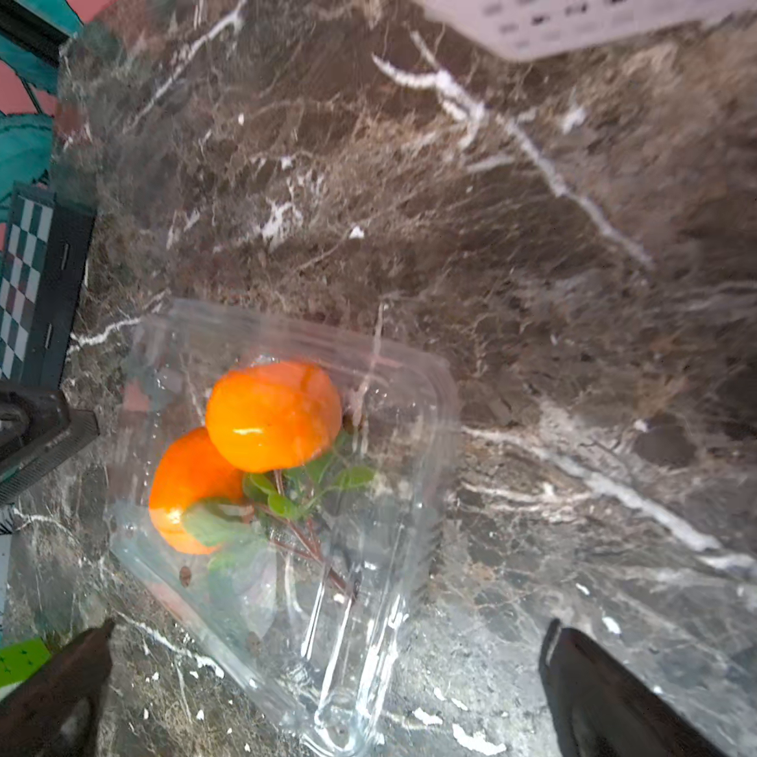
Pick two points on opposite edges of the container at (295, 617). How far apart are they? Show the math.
Physical size: about 20.5 cm
Opposite edges: (227, 673), (311, 323)
Size in pixels = sqrt((311 - 227)^2 + (673 - 323)^2) = 360 px
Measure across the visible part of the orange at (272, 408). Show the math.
Physical size: about 4.3 cm
Opposite edges: (265, 364), (282, 468)
Size in pixels = sqrt((282 - 265)^2 + (468 - 364)^2) = 105 px
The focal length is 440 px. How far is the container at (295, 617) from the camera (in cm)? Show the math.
Distance = focal length * physical size / size in pixels = 440 * 20.5 / 360 = 25.1 cm
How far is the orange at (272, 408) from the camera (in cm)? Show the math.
Distance = focal length * physical size / size in pixels = 440 * 4.3 / 105 = 18.0 cm
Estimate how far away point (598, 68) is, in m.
0.163
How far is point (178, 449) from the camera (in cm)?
22.7
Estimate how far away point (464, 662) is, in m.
0.181
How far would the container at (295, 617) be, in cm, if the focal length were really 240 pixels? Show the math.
Distance = focal length * physical size / size in pixels = 240 * 20.5 / 360 = 13.7 cm
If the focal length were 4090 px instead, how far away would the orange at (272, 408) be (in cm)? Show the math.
Distance = focal length * physical size / size in pixels = 4090 * 4.3 / 105 = 167.5 cm
